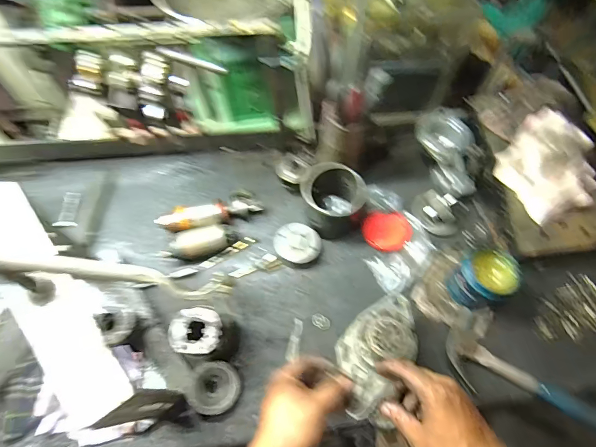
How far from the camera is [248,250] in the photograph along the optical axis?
73.9 cm

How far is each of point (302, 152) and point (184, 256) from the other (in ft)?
1.09

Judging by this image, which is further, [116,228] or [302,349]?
[116,228]

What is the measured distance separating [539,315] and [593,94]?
4.132 ft

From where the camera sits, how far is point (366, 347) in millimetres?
538

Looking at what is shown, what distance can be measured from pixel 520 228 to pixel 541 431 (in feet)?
3.77

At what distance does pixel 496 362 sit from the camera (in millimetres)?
597

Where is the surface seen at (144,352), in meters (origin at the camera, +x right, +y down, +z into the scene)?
(-0.252, 0.215, 0.641)

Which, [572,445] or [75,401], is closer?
[75,401]

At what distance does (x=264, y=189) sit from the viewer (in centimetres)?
79.0

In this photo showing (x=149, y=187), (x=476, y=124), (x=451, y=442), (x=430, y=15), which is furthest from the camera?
(x=149, y=187)

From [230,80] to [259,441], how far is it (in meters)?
0.72

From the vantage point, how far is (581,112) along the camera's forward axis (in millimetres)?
1470

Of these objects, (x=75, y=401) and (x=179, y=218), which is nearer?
(x=75, y=401)

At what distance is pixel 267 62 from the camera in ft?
2.00

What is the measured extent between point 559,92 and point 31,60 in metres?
1.14

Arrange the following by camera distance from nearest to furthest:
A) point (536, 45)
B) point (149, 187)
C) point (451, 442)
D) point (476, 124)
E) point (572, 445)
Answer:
1. point (451, 442)
2. point (476, 124)
3. point (149, 187)
4. point (572, 445)
5. point (536, 45)

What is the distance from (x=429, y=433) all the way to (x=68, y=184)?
0.83 meters

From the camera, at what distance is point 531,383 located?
1.904ft

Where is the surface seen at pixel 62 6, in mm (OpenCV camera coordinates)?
(-536, -499, 895)

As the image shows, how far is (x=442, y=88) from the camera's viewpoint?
2.658 feet

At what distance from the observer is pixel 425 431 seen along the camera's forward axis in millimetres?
389

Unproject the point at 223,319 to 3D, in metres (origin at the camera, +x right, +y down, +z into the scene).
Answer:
(-0.112, 0.148, 0.584)
